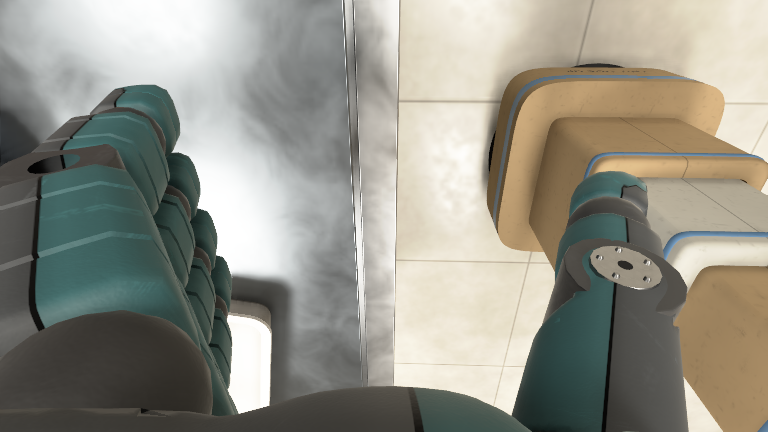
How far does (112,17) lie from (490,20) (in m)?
0.97

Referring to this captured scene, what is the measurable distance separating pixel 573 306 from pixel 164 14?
326 mm

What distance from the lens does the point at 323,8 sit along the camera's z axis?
0.28 m

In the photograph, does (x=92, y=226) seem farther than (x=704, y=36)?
No

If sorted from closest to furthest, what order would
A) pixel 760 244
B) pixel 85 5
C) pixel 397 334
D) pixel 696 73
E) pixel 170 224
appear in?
pixel 170 224 < pixel 85 5 < pixel 760 244 < pixel 696 73 < pixel 397 334

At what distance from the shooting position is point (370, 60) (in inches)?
13.38

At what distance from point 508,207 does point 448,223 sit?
30.2 cm

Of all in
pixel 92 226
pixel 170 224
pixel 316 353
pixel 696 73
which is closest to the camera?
pixel 92 226

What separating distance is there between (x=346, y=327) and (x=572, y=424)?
1.279 ft

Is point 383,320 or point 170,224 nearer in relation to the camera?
point 170,224

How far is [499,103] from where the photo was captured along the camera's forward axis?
114.2cm

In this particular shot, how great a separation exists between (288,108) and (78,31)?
0.16 meters

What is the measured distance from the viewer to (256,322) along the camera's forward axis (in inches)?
15.67

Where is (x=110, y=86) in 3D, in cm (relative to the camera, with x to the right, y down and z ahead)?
(-22.1, -10.5, 31.0)

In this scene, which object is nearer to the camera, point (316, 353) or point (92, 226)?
point (92, 226)

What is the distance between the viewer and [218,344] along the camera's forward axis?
0.15 meters

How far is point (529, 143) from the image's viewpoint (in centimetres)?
99.9

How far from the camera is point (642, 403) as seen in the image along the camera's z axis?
0.08 metres

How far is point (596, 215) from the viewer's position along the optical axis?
0.14 metres

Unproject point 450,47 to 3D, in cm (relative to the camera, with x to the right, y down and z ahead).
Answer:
(18.5, -46.9, 106.7)

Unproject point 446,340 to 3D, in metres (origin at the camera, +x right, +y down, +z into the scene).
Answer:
(0.274, 0.546, 1.683)

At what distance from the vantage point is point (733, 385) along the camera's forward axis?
1.690ft

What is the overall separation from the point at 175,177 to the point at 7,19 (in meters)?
0.28
